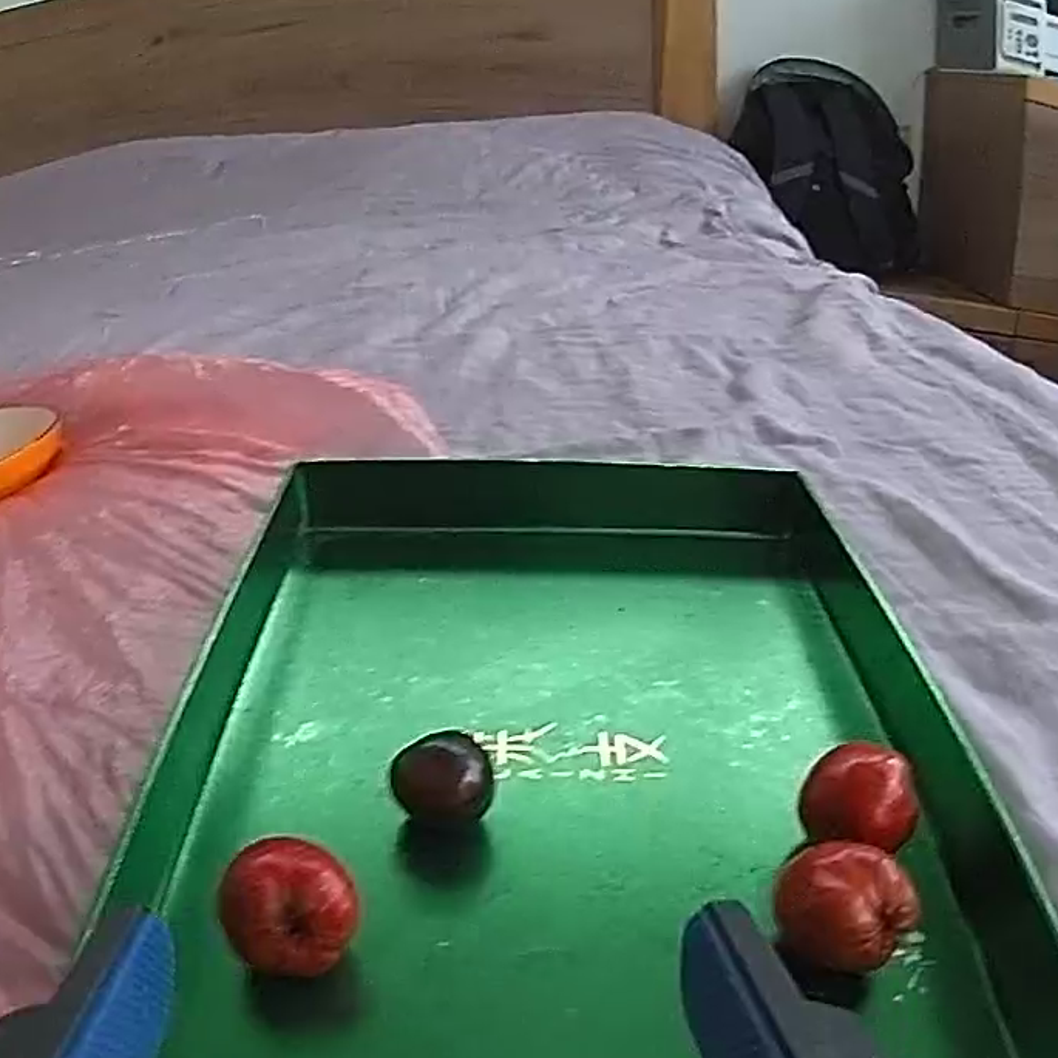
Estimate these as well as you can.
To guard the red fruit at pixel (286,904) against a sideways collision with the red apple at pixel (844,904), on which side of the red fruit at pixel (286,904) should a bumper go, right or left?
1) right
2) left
1)
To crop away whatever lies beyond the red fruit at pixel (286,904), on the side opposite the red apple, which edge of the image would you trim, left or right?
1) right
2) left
2)
